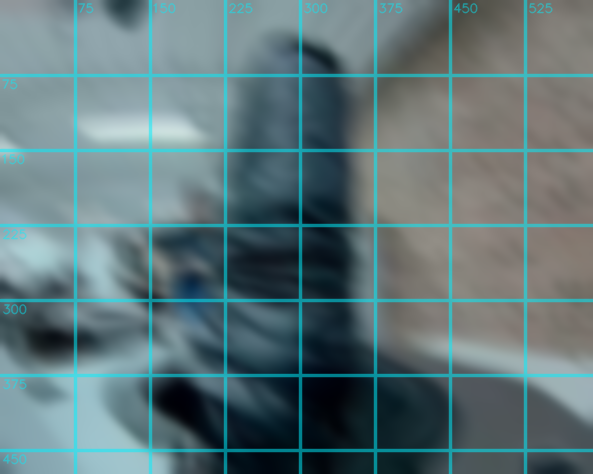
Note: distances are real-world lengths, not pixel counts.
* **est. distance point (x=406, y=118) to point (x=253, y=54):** 1.33 m.
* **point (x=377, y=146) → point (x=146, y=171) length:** 3.44 m.
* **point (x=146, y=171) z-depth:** 2.75 m.
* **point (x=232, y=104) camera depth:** 1.84 m.
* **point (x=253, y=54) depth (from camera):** 1.31 m.
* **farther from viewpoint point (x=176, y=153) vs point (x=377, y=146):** Point (x=176, y=153).
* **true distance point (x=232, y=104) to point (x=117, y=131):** 1.20 m.
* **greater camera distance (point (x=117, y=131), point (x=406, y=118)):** Point (x=117, y=131).
